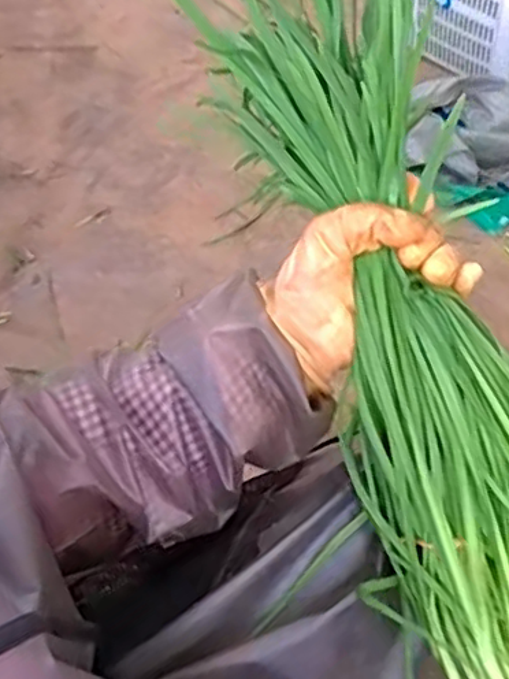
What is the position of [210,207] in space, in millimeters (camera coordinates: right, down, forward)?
(-73, -228, 1331)

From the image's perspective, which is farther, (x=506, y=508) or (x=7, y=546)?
(x=506, y=508)

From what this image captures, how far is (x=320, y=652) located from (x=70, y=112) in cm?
129.9

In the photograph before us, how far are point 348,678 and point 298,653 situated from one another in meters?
0.041

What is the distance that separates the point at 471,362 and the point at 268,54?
0.674ft

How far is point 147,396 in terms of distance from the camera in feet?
1.408

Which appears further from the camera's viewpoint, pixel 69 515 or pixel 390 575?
pixel 390 575

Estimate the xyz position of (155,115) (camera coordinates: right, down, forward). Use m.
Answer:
(-0.184, -0.423, 1.468)

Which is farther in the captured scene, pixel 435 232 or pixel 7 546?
pixel 435 232

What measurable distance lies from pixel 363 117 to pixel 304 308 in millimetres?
112

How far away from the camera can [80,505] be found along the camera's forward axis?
39.6 centimetres

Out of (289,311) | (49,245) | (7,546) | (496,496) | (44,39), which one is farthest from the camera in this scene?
(44,39)

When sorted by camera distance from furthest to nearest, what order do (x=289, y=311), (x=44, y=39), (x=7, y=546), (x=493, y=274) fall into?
(x=44, y=39) > (x=493, y=274) > (x=289, y=311) > (x=7, y=546)

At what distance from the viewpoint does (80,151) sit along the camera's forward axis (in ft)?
4.761

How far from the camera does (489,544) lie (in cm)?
38.9

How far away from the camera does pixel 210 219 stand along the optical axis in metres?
1.332

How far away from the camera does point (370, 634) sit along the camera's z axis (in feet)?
1.508

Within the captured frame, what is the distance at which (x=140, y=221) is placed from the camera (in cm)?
134.6

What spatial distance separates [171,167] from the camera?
140.3 cm

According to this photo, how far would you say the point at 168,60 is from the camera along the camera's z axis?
1446mm

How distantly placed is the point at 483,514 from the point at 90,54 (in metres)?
1.392

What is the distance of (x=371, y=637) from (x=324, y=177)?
273 mm

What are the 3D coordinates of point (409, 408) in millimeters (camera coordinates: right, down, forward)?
(83, 36, 405)
